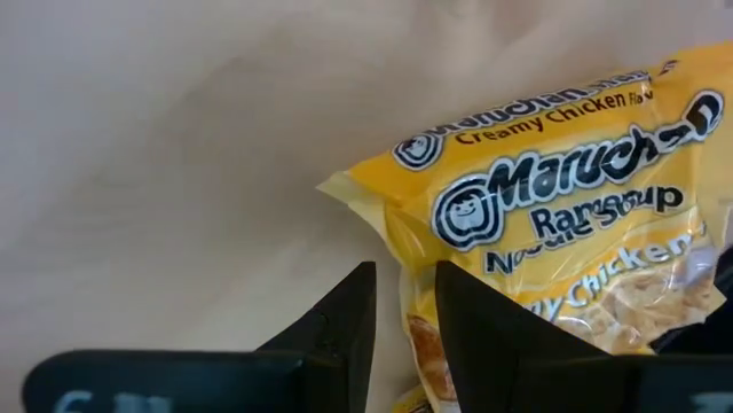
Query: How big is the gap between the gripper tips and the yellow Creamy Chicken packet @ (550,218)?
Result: Looks like 0.044 metres.
